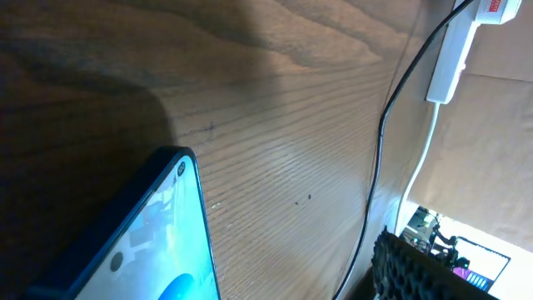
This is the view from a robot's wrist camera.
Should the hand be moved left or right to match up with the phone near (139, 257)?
left
